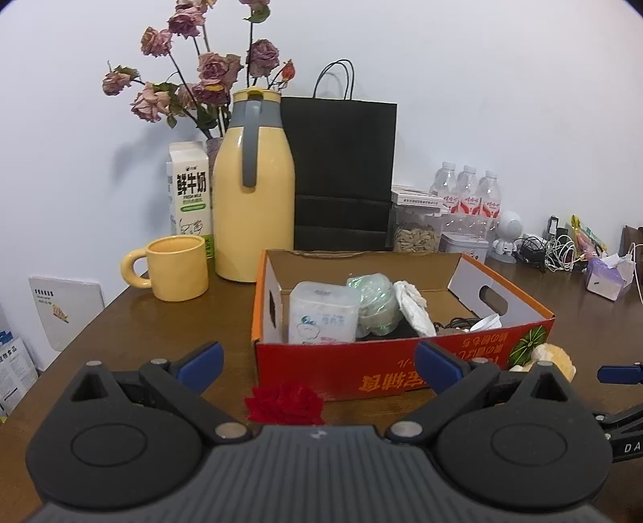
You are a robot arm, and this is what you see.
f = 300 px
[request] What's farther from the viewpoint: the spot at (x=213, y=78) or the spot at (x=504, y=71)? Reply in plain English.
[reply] Ranking the spot at (x=213, y=78) and the spot at (x=504, y=71) by depth, the farther comes out as the spot at (x=504, y=71).
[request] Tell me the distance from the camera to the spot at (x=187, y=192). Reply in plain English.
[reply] The camera sees the spot at (x=187, y=192) at a depth of 19.9 inches.
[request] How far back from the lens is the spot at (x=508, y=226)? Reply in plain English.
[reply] The camera sees the spot at (x=508, y=226) at a depth of 25.7 inches.
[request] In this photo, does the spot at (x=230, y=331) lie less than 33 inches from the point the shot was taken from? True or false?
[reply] true
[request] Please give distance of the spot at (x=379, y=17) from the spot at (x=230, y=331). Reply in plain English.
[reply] The vector from the spot at (x=379, y=17) to the spot at (x=230, y=331) has a length of 29.3 inches.
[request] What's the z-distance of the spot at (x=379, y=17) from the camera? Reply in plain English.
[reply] The depth of the spot at (x=379, y=17) is 20.5 inches.
